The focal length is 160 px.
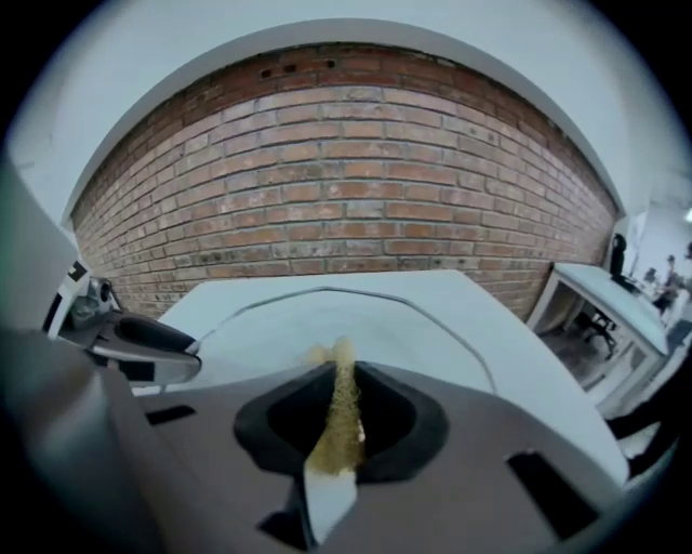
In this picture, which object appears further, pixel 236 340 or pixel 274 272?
pixel 274 272

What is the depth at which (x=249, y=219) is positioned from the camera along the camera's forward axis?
1.492 feet

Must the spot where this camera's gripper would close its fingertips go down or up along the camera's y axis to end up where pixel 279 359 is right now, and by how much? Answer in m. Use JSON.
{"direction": "down", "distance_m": 0.060}

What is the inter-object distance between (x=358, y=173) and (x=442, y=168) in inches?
10.48

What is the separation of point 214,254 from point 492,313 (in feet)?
2.72

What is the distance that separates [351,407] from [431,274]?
42.0 centimetres

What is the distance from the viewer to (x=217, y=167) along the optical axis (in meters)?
0.37

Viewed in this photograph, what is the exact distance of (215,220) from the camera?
0.44m

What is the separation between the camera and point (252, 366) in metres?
0.20

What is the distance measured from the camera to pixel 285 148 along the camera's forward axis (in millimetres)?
371

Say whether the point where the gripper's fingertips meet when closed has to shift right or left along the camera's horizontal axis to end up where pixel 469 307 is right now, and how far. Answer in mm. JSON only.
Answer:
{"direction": "right", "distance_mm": 257}

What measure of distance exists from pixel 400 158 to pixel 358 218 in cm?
21.7

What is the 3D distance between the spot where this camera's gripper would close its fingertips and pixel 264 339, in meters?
0.19

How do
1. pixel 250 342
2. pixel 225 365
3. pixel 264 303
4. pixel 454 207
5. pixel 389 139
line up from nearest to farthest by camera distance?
1. pixel 225 365
2. pixel 250 342
3. pixel 264 303
4. pixel 389 139
5. pixel 454 207

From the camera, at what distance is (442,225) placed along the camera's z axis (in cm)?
49.0

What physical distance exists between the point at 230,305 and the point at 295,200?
334mm

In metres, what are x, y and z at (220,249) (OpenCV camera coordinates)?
(-0.455, -0.108, 0.490)

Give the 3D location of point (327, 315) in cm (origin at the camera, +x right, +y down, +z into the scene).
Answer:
(-3.8, 6.4, 29.0)

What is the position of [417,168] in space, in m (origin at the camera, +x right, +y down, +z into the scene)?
(0.207, -0.331, 0.408)

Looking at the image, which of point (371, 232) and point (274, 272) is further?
point (274, 272)

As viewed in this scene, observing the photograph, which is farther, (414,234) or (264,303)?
(414,234)

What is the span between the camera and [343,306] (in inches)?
12.22

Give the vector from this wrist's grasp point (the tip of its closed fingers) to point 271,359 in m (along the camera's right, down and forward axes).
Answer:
(-0.101, 0.061, 0.100)

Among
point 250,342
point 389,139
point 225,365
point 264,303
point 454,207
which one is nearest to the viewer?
point 225,365

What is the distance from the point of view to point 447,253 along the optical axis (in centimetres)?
53.7

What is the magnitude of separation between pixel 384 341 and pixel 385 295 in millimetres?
119

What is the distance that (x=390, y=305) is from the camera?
0.30 m
